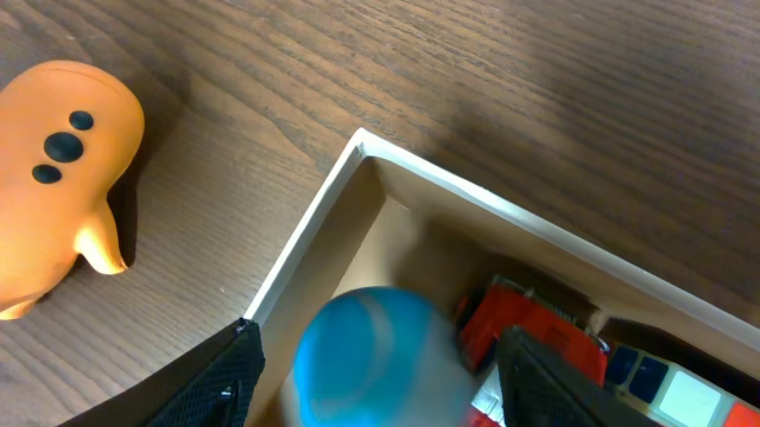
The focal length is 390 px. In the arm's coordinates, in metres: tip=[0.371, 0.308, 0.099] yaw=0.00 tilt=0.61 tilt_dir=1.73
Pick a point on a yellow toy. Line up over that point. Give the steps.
Yellow toy: at (73, 122)
Going straight down, the gripper lands at: (385, 337)
Error right in the picture: about -0.139 m
Error up in the picture: about 0.085 m
Picture right, in the arm's axes = (cos(yaw), sin(yaw)) = (cos(0.00), sin(0.00)) = (1.000, 0.000)
Picture up, in the arm's axes = (-sin(yaw), cos(yaw)) = (0.000, 1.000)
Move = error right * picture right + error up * picture up = -0.139 * (1.000, 0.000) + 0.085 * (0.000, 1.000) = (-0.139, 0.085) m
New position = tip + move = (0.371, 0.308) + (-0.139, 0.085) = (0.232, 0.393) m
Distance to move = sqrt((-0.139)^2 + 0.085^2) = 0.163 m
Lined up before the move (within 0.02 m)? 0.163 >= 0.02, so no
